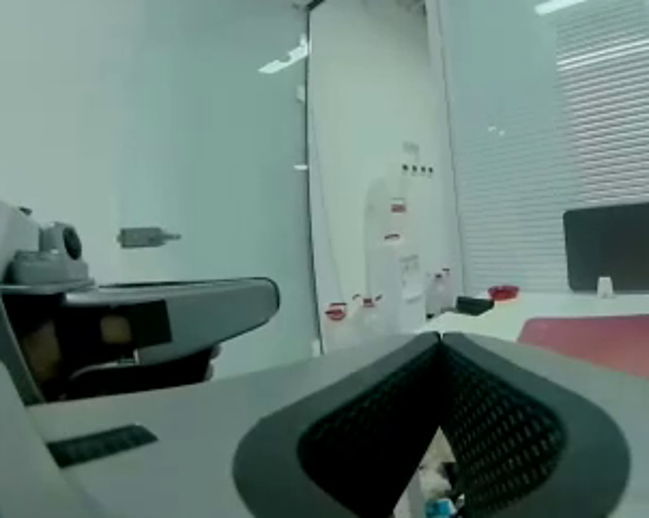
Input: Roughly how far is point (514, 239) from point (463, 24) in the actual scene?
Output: 80.9 centimetres
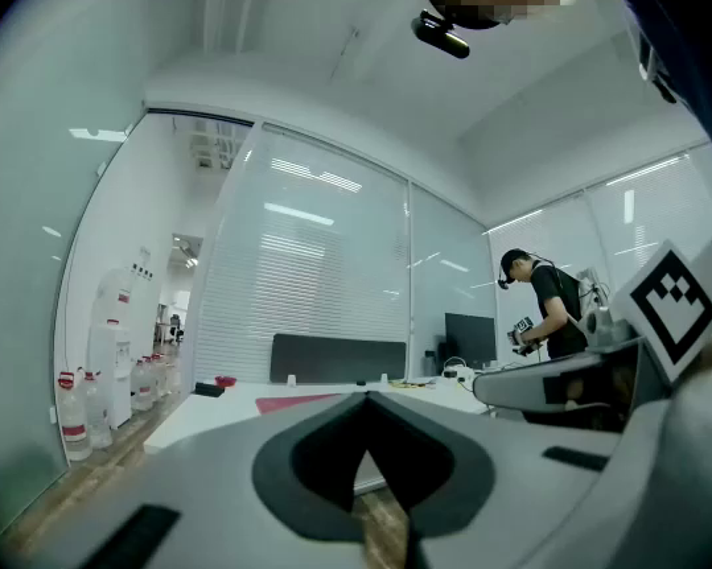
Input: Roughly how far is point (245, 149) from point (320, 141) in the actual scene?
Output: 53.9 centimetres
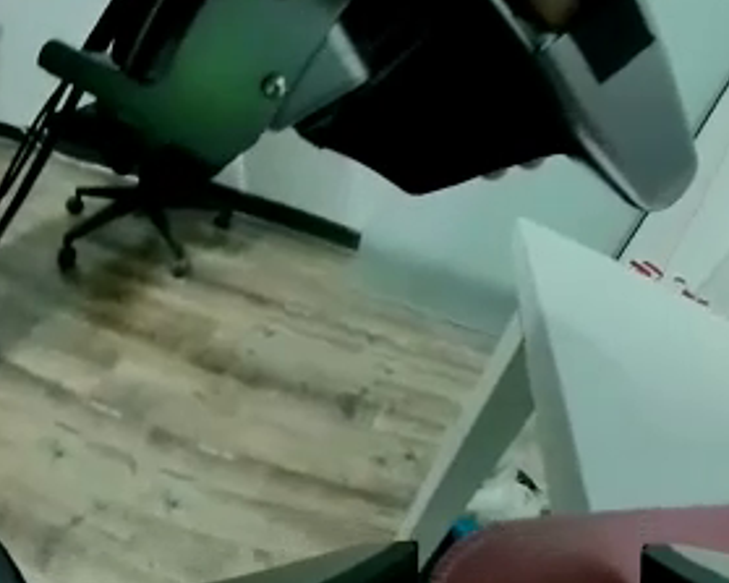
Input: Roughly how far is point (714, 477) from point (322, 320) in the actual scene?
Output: 146.1 centimetres
